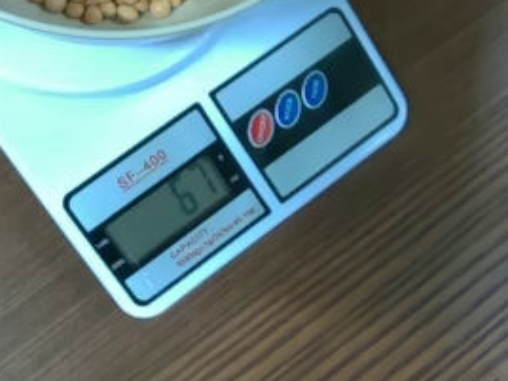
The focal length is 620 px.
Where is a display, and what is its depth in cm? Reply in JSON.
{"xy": [194, 190], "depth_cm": 25.1}
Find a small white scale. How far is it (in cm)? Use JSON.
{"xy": [232, 116], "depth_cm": 25.2}
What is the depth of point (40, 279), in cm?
25.9
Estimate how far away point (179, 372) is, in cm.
26.6
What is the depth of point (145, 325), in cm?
26.5
